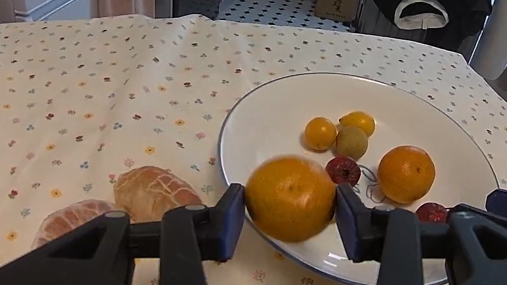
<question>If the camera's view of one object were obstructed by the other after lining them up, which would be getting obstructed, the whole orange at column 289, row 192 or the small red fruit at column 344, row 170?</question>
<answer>the small red fruit</answer>
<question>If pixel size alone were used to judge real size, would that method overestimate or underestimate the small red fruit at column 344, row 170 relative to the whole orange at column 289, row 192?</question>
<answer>underestimate</answer>
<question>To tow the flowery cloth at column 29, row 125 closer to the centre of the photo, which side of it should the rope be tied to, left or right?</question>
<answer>right</answer>
